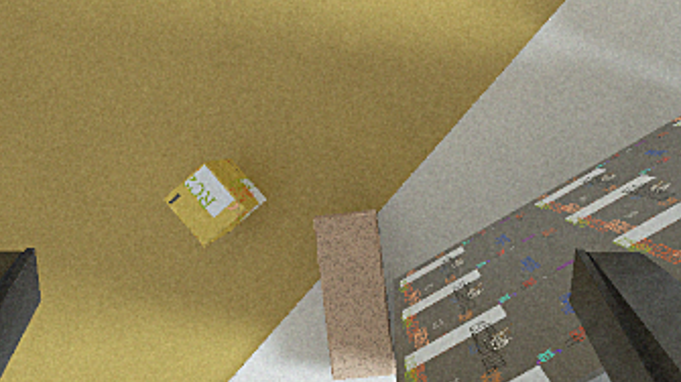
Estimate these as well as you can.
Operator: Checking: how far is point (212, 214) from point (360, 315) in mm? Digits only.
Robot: 77
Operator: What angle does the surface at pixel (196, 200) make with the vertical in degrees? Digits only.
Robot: 90
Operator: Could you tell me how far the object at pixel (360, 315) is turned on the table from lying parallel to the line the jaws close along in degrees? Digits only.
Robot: 83
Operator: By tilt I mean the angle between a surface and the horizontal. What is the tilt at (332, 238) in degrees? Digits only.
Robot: 0
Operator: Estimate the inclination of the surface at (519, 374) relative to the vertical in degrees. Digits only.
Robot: 0
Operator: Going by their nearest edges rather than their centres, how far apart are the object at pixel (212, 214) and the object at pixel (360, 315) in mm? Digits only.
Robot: 22
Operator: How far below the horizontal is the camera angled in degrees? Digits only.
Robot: 85
